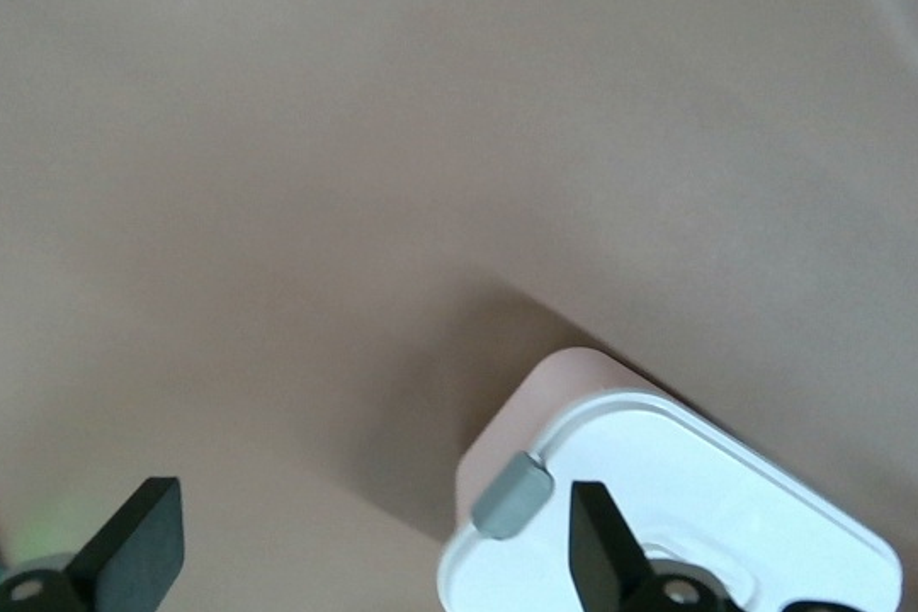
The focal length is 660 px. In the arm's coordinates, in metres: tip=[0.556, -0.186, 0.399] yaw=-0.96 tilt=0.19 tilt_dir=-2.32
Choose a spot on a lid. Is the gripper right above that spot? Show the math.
Lid: pixel (704, 504)
Going straight down, the gripper lands at: (383, 208)
Offset right in the image ≈ 0.223 m
Offset up in the image ≈ -0.192 m
Image right, in the arm's axes = (cos(yaw), sin(yaw)) = (cos(-0.96), sin(-0.96)) = (0.574, -0.819)
Image up, in the arm's axes = (-sin(yaw), cos(yaw)) = (0.819, 0.574)
Move = offset right · image right + offset up · image up = 0.223 · (0.574, -0.819) + (-0.192) · (0.819, 0.574) = (-0.029, -0.293) m
New position = tip + move = (0.556, -0.186) + (-0.029, -0.293) = (0.527, -0.479) m
Distance to move = √((-0.029)² + (-0.293)²) = 0.294 m
Lined up (within 0.02 m)? 0.294 ≥ 0.02, so no
